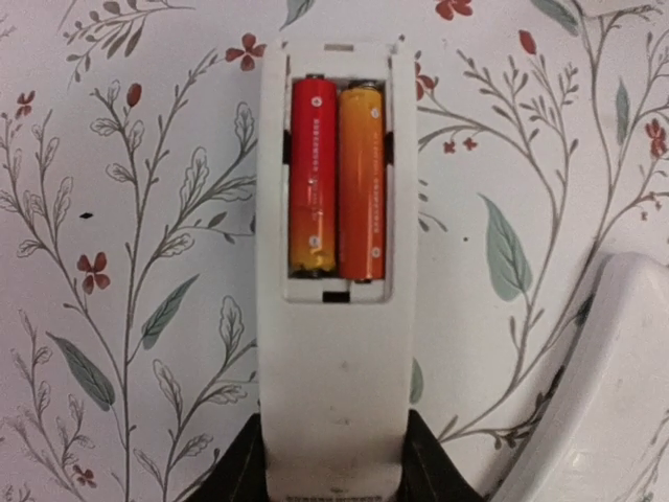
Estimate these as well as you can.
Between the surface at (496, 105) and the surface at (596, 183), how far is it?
It's about 1.7 in.

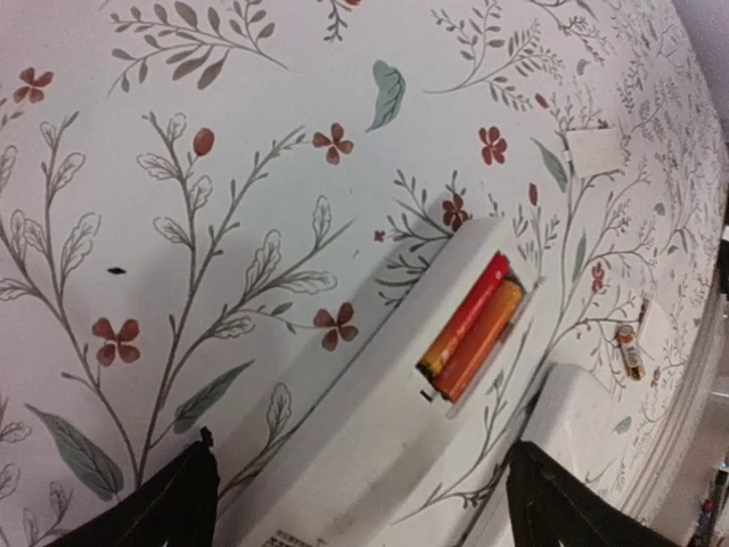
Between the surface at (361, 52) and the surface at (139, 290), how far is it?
It's about 4.0 in.

